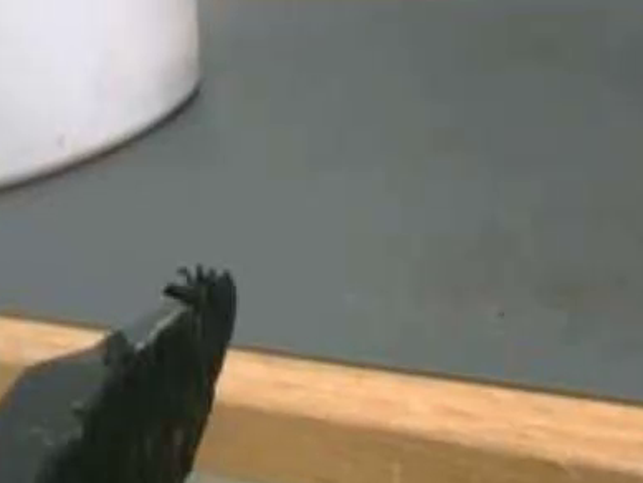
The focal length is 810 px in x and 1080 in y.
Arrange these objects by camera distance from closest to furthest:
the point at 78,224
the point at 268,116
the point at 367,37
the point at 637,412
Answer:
the point at 637,412, the point at 78,224, the point at 268,116, the point at 367,37

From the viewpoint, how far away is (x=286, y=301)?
285 mm

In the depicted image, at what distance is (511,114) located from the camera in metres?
0.384

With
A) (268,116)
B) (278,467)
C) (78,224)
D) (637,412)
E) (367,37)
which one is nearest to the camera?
(637,412)

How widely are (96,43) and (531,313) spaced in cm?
22.8

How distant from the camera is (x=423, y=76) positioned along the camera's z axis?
447 mm

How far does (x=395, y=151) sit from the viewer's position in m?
0.371

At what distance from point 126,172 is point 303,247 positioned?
0.126 metres

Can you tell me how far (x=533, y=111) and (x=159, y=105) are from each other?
0.611 feet

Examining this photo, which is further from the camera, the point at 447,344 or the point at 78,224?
the point at 78,224

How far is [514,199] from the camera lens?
0.314 meters

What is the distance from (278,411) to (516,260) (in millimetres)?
93

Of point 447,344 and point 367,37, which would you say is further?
point 367,37

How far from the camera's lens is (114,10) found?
391 mm

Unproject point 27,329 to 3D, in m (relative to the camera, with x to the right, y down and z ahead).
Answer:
(-0.097, 0.023, 0.303)

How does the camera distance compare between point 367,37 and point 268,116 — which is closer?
point 268,116

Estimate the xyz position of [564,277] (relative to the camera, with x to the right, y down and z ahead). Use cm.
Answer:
(8.2, 0.9, 26.4)

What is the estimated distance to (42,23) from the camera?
37.6cm

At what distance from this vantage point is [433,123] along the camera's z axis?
0.389 meters

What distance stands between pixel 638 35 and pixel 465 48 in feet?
0.336

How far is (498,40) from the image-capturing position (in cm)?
48.4

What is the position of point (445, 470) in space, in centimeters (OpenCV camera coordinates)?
(3.4, 4.7, 21.7)

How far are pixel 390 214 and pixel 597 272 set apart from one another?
9.0 centimetres
